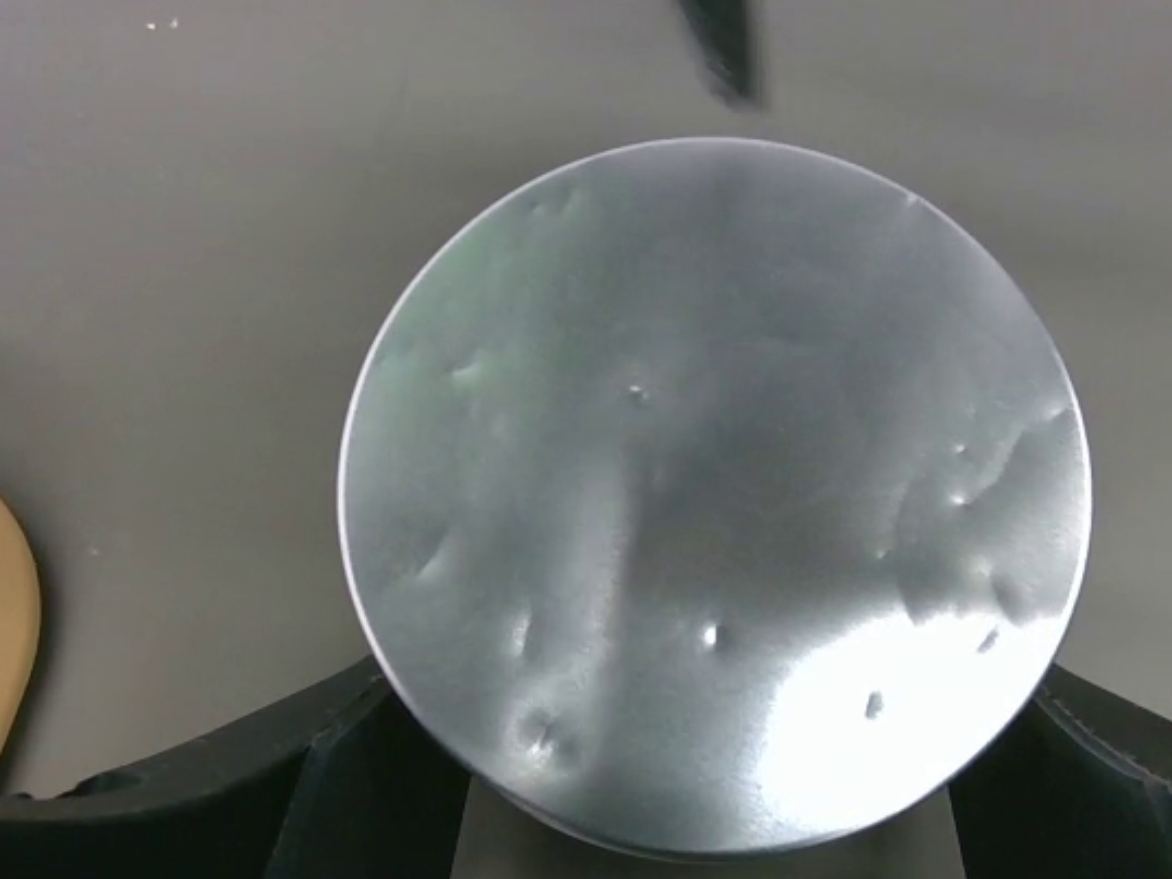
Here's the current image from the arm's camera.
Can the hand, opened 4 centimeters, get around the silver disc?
No.
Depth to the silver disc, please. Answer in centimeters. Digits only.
9
